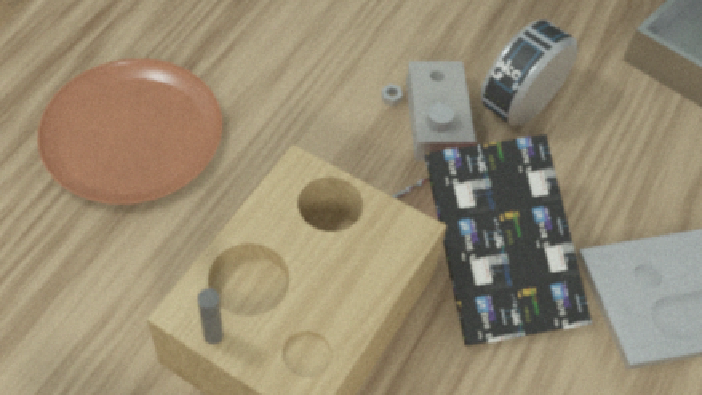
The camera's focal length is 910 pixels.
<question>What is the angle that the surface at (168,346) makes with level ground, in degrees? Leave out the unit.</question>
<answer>90</answer>
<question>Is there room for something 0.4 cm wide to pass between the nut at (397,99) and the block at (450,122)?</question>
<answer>Yes</answer>
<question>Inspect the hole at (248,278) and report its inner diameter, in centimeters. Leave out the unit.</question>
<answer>5.4</answer>
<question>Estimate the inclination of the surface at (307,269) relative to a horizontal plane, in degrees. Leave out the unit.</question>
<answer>0</answer>
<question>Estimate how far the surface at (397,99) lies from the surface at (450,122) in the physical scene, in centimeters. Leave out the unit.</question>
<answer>6.5</answer>
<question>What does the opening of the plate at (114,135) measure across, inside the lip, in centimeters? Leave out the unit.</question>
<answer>14.9</answer>
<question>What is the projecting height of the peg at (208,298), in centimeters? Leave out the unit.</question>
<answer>5.0</answer>
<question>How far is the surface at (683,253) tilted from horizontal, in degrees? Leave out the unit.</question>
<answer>0</answer>
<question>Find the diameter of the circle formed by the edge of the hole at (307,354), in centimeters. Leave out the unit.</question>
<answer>3.1</answer>
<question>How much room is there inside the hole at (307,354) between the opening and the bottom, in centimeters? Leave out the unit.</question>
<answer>0.5</answer>
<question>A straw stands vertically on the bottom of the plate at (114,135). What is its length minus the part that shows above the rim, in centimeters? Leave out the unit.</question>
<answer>0.9</answer>
